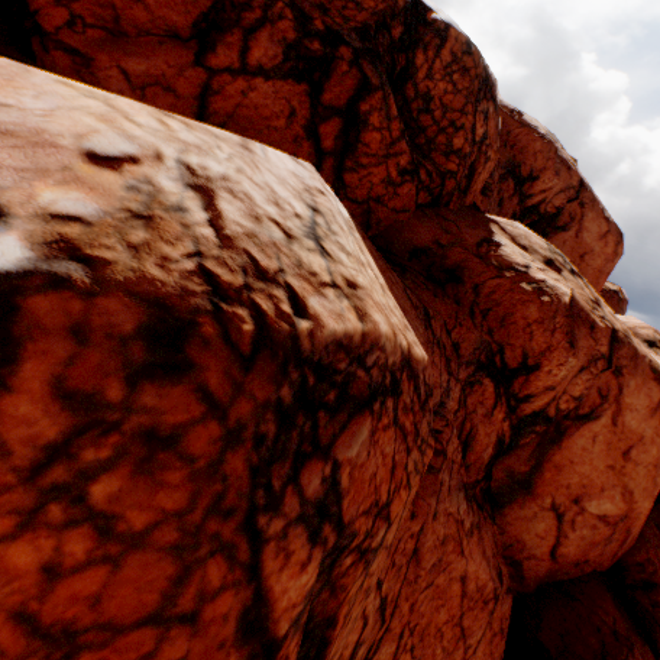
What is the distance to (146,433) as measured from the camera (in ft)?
12.3

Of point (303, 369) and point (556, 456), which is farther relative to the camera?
point (556, 456)

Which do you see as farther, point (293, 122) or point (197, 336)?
point (293, 122)

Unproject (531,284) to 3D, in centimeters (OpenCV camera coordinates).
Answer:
(659, -151, 1451)

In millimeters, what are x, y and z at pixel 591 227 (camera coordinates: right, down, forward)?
(18023, -7057, 30033)

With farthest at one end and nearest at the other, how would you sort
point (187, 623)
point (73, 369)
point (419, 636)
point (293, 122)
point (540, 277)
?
point (540, 277) > point (293, 122) > point (419, 636) > point (187, 623) > point (73, 369)

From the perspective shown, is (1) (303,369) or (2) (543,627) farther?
(2) (543,627)

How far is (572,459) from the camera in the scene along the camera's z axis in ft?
58.9

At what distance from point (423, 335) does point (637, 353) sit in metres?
14.6

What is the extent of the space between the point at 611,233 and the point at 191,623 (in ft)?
117

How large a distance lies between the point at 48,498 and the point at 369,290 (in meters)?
4.24

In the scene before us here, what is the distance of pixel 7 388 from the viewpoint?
11.1 feet

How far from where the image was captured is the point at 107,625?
387 centimetres

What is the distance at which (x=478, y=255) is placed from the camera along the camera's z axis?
1469 centimetres

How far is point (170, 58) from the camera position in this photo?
10.8 metres

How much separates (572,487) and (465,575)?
888 cm

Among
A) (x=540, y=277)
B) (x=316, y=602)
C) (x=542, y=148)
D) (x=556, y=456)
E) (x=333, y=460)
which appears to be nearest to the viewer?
(x=333, y=460)

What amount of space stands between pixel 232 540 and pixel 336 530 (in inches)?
55.8

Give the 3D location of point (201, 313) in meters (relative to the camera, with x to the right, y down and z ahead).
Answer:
(-1.02, -0.15, 3.83)

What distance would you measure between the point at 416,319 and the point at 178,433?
6193 mm

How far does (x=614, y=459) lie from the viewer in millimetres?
18603

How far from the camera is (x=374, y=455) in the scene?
606 cm

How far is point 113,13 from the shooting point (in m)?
10.7
